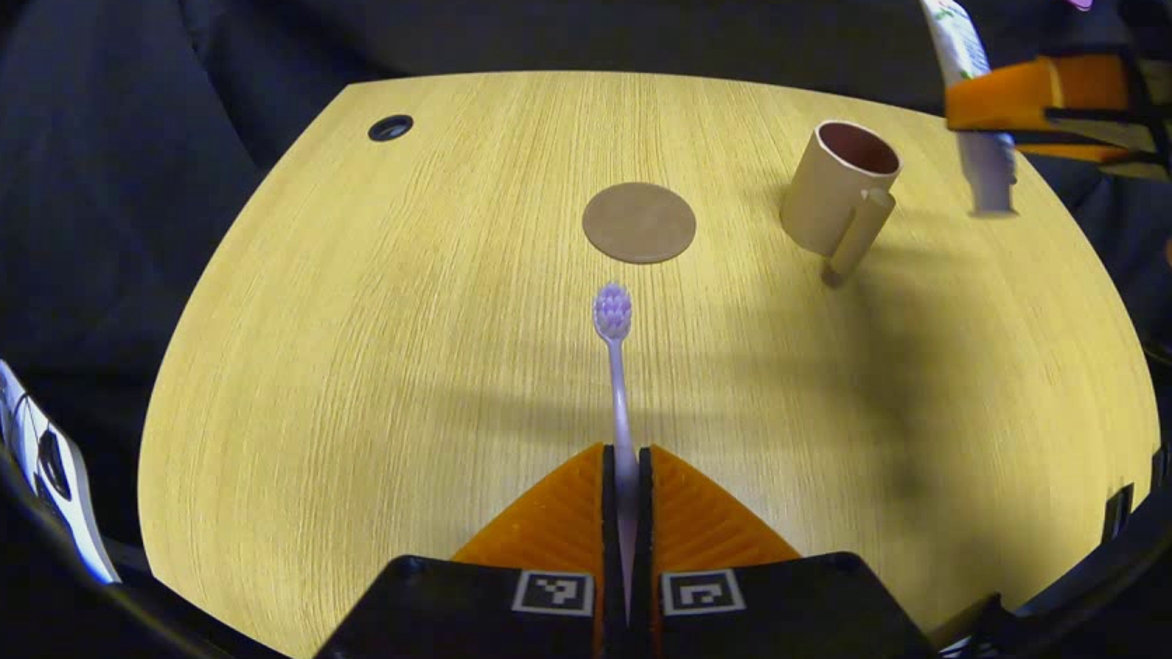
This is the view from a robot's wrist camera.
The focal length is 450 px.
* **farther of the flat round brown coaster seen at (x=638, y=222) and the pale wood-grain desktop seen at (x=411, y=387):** flat round brown coaster
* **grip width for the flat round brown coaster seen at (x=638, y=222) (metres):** 0.091
